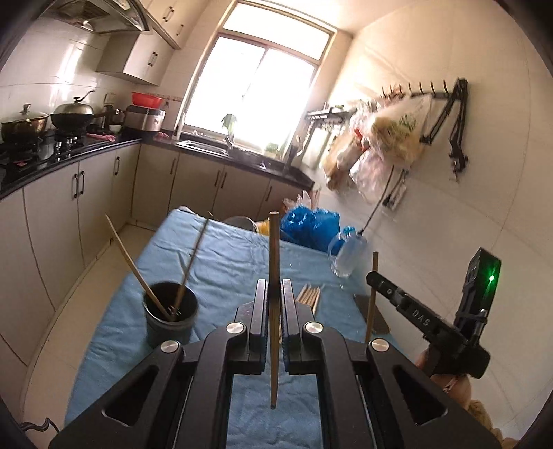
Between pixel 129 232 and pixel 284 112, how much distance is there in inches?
73.57

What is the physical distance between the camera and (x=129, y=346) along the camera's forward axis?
0.782 ft

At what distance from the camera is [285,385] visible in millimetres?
296

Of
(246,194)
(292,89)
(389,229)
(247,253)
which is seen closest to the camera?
(247,253)

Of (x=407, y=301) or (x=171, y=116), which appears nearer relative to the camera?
(x=407, y=301)

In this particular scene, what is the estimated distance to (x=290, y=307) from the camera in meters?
0.094

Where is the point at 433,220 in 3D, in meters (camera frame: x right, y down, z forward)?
(0.554, -0.036, 0.592)

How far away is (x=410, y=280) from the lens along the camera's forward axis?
63.3 centimetres

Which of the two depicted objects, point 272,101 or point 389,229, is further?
point 272,101

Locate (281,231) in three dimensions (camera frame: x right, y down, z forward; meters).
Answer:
(0.034, 0.003, 1.104)

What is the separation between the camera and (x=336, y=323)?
494 mm

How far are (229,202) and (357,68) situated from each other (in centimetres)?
161.4

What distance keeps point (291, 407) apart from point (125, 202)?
175.0 centimetres

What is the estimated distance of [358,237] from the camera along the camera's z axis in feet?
2.342

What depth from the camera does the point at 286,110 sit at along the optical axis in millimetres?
1939

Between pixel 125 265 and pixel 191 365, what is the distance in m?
1.511

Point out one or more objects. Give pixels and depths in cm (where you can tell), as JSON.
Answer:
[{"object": "blue-covered desk", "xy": [224, 262], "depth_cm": 55.2}, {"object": "dark utensil cup", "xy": [170, 319]}]

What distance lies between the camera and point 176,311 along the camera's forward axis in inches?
11.13
